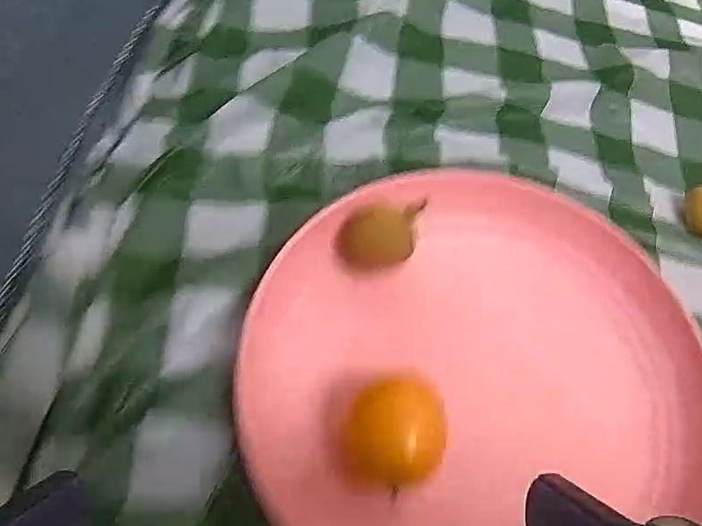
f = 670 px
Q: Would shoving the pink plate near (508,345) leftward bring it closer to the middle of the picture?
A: yes
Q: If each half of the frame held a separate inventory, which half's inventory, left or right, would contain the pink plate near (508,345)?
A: right
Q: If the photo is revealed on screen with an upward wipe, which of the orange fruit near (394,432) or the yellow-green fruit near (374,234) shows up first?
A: the orange fruit
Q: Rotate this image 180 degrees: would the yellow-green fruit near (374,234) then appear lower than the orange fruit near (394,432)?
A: yes
